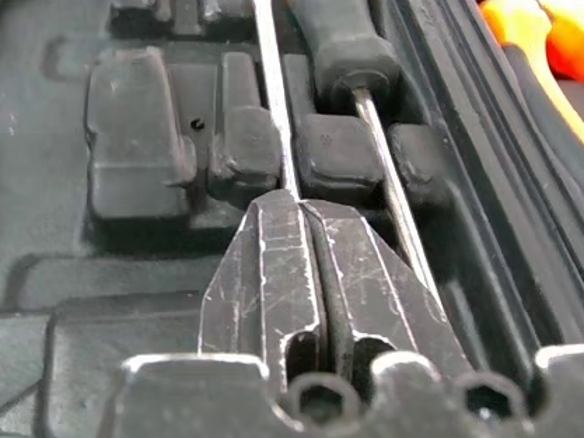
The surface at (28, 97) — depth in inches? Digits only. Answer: 5.9
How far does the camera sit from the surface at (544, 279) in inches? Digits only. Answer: 4.4
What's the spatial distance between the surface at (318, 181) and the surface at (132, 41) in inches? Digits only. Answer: 3.3
